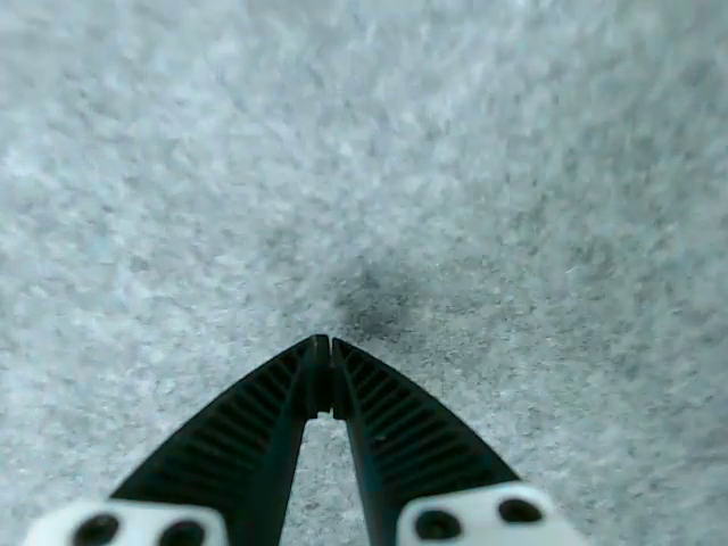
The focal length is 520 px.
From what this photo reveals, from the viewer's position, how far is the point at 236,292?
0.13 metres

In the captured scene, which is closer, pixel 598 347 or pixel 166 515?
pixel 166 515

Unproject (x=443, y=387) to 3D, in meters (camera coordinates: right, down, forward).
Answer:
(0.026, 0.034, 0.147)

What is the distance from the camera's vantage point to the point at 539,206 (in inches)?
4.78

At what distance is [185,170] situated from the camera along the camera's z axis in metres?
0.12

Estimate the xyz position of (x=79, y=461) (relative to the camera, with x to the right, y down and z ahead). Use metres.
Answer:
(-0.084, 0.060, 0.161)

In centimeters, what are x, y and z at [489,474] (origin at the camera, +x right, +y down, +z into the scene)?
(2.2, 3.3, 8.3)

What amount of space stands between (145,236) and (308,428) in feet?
0.24

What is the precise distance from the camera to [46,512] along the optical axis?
0.569 feet

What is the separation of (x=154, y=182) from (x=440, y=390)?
9.4 centimetres

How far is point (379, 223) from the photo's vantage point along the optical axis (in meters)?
0.12

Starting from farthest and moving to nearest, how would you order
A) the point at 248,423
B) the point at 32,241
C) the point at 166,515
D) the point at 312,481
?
the point at 312,481
the point at 32,241
the point at 248,423
the point at 166,515

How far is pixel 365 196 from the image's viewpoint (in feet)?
0.39

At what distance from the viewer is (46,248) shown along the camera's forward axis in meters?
0.13

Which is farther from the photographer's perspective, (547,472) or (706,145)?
(547,472)

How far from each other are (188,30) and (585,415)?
145mm

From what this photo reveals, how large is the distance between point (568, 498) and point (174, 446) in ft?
0.45

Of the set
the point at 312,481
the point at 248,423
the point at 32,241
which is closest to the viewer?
the point at 248,423

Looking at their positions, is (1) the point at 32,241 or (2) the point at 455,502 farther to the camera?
(1) the point at 32,241

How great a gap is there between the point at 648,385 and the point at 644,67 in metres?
0.09

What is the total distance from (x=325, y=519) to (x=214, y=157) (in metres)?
0.12

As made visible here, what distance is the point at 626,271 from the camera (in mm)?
130

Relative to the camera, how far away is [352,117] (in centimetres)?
11.1
